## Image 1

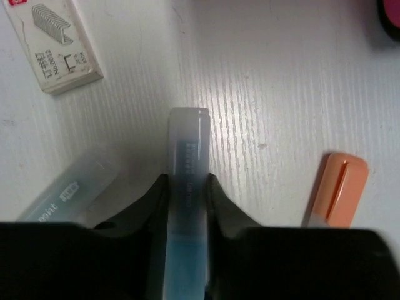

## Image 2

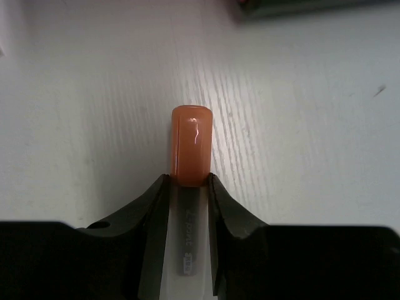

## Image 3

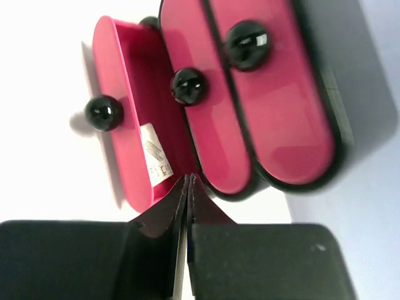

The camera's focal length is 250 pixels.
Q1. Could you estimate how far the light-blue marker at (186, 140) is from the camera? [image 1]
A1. Depth: 13.5 centimetres.

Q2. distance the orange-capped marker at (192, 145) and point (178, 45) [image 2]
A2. About 8.5 centimetres apart.

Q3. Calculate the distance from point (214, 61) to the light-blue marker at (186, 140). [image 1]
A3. Best guess: 5.2 centimetres.

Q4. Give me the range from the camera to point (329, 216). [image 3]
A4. The depth is 39.7 centimetres.

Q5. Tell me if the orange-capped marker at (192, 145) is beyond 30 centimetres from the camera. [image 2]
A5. No

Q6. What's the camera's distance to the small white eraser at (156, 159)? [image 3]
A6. It's about 23.1 centimetres away.

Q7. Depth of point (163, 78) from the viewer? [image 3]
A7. The depth is 27.9 centimetres.

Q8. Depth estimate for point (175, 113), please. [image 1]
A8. Maybe 14.0 centimetres.

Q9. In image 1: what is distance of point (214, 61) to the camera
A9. It's 14.6 centimetres away.

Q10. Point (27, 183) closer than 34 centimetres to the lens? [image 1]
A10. Yes

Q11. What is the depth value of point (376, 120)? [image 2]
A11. The depth is 19.3 centimetres.

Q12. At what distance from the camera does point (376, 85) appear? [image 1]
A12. 15.6 centimetres.

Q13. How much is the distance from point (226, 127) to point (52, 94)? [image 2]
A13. Just about 13.2 centimetres.

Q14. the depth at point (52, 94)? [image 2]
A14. It's roughly 18.0 centimetres from the lens.

